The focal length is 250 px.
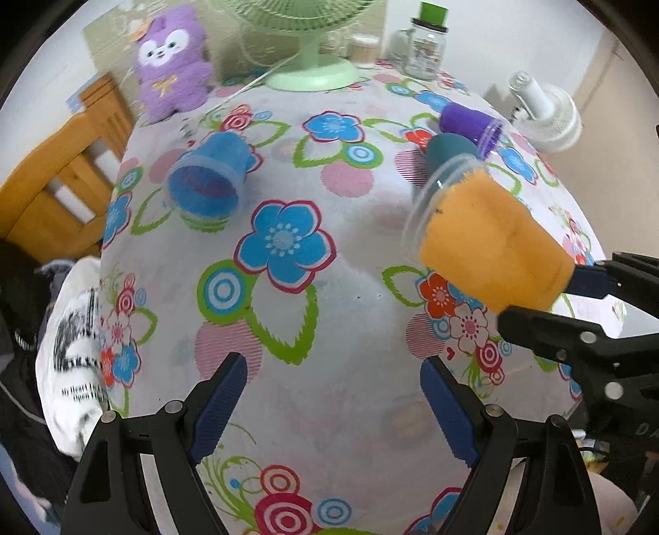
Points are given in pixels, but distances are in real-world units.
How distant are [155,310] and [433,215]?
0.748 feet

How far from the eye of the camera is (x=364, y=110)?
297mm

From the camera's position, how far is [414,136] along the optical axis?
0.279m

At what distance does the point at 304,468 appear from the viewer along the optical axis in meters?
0.151

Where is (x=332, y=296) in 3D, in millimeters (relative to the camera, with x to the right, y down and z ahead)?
(1, 8, 199)

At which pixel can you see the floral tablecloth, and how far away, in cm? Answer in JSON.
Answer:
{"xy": [329, 329], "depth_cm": 19.0}

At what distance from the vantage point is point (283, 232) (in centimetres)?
21.9

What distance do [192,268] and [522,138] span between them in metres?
0.584

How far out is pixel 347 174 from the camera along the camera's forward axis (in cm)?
24.6

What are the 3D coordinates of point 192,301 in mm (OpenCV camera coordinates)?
(-119, 12, 193)

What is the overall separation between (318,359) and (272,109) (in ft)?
1.119

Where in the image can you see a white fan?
(543, 115)

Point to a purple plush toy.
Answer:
(173,61)

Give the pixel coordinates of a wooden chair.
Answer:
[54, 176]

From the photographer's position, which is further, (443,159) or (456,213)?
(443,159)

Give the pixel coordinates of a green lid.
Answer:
[433,14]

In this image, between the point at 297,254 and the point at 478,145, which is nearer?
the point at 297,254

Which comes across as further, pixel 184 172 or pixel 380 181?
pixel 380 181

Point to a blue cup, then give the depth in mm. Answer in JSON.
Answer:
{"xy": [210, 181], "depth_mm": 224}

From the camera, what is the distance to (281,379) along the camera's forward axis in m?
0.175

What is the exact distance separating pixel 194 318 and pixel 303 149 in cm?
21.4

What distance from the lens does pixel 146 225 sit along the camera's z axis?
0.721ft

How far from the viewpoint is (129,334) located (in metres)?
0.178
